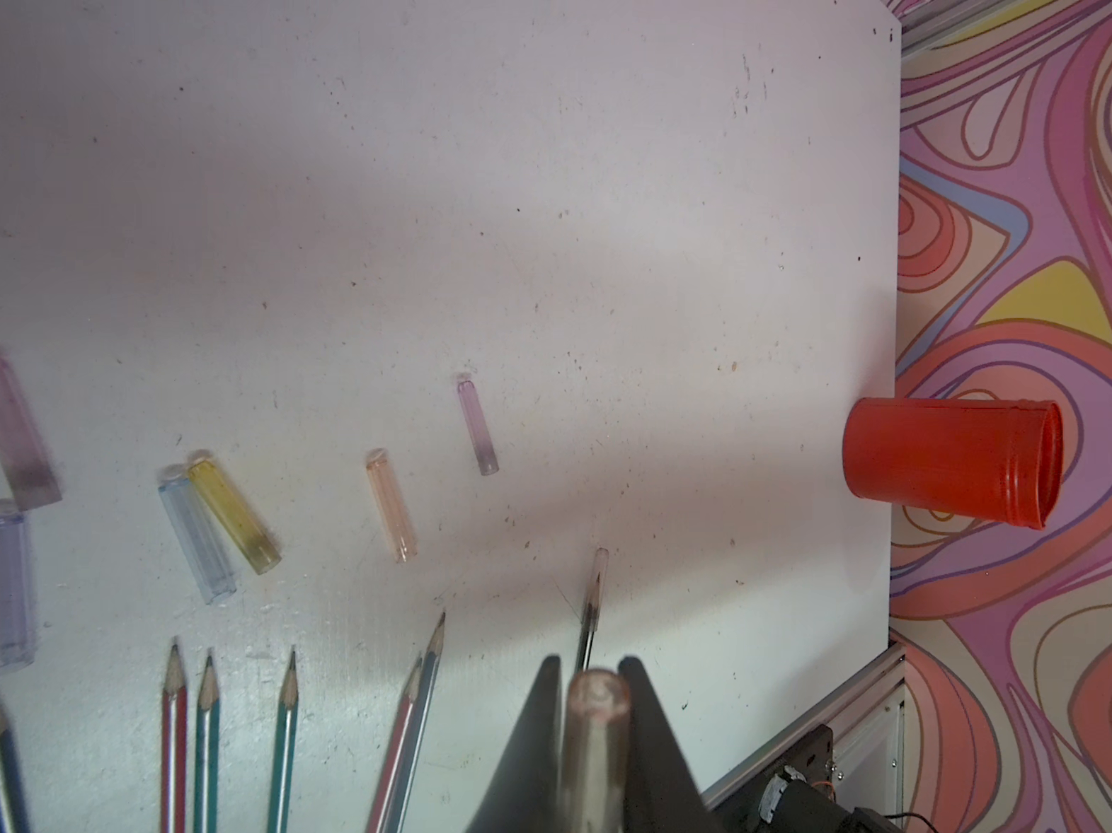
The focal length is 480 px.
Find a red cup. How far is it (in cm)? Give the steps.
Position in the image: (966, 457)
Edges: (950, 513), (954, 400)
Size in pixels = √((954 − 950)² + (513 − 400)²) = 113 px
True size ≈ 9.8 cm
Distance from the camera = focal length × true size / size in pixels = 480 × 9.8 / 113 = 41.6 cm
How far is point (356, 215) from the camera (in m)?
0.22
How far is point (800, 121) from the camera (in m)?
0.43
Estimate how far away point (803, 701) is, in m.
0.47
